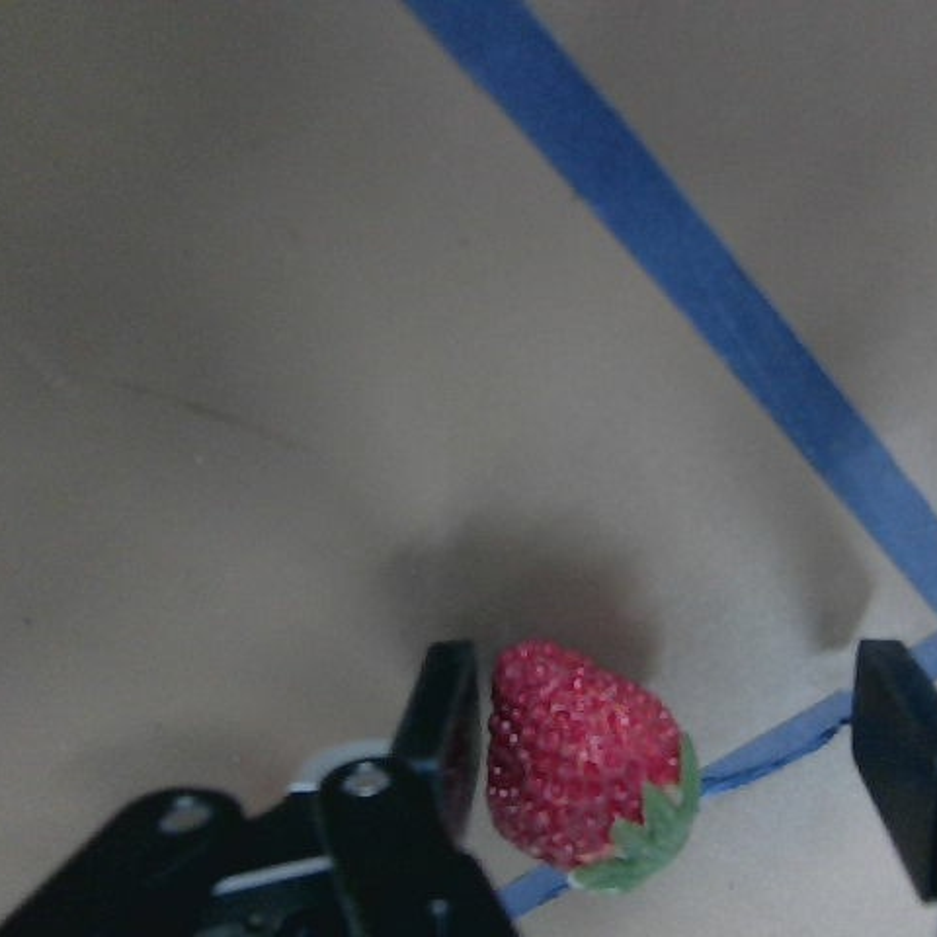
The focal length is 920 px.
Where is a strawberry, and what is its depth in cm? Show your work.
Location: (594, 785)
Opposite edges: (489, 720), (687, 830)
Size in pixels = sqrt((687 - 489)^2 + (830 - 720)^2) = 227 px
True size ≈ 3.4 cm
Depth = focal length * true size / size in pixels = 920 * 3.4 / 227 = 13.8 cm
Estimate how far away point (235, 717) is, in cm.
15.3
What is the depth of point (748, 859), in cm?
18.2
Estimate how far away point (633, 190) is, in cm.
11.2
